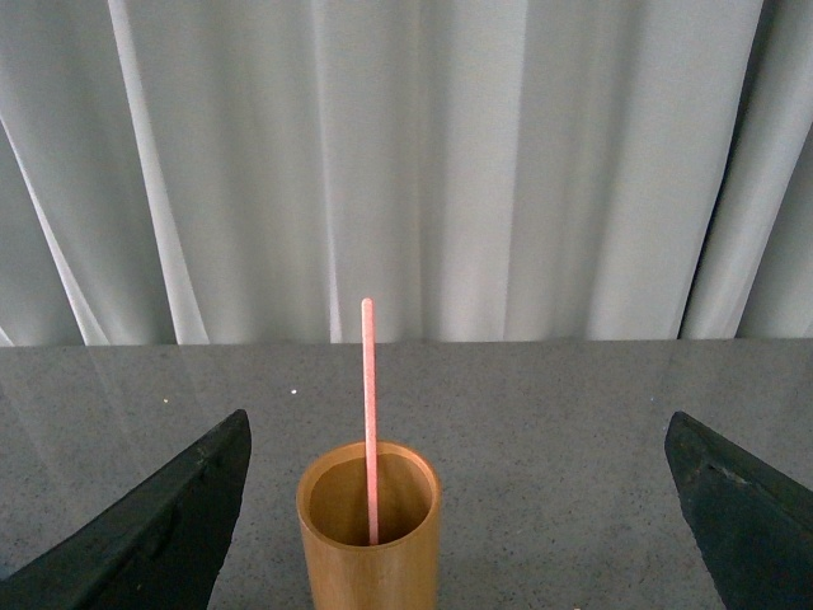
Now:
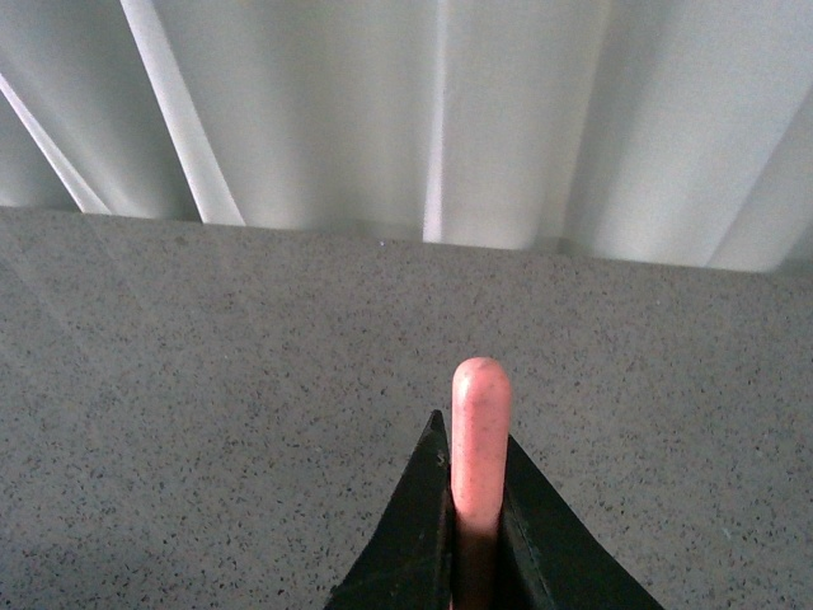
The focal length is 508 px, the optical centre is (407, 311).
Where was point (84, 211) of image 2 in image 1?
[87, 344]
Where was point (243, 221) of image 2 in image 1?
[208, 340]
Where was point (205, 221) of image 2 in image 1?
[179, 343]
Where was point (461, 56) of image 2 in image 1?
[340, 231]
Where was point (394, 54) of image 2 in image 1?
[304, 232]
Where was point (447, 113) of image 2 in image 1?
[336, 260]
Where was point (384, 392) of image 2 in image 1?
[311, 420]
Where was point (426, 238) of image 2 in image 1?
[332, 340]
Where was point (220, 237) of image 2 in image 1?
[192, 350]
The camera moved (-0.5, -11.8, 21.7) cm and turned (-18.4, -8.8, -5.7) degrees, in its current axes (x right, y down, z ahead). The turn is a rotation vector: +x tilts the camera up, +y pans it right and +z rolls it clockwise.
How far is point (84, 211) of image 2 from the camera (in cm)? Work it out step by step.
Same point in image 1: (87, 344)
Lens distortion: small
Corrected for the turn = (87, 344) rotated by (18.4, 8.8, 5.7) degrees = (184, 154)
Shift in x = 184 - 84 = 100 px
Pixels from centre = 184 - 407 = -223 px
Depth = (focal length × move right - pixels from centre × move ahead) / shift = (508 × (-0.5) - (-223) × 21.7) / 100 = (-254 - (-4839.1)) / 100 = 4585.1 / 100 = 45.9 cm
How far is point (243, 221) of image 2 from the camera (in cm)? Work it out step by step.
Same point in image 1: (208, 340)
Lens distortion: small
Corrected for the turn = (208, 340) rotated by (18.4, 8.8, 5.7) degrees = (294, 160)
Shift in y = 160 - 221 = -61 px
Pixels from centre = 160 - 311 = -151 px
Depth = (focal length × move down - pixels from centre × move ahead) / shift = (508 × (-11.8) - (-151) × 21.7) / (-61) = (-5994.4 - (-3276.7)) / (-61) = -2717.7 / (-61) = 44.6 cm
